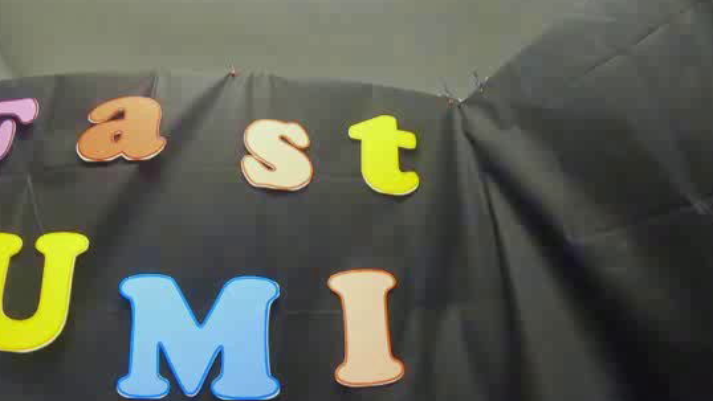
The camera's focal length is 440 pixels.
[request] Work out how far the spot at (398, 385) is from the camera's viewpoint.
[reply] approximately 827 mm
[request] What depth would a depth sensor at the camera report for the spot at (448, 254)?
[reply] approximately 1015 mm
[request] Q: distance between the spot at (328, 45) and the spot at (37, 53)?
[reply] approximately 1714 mm
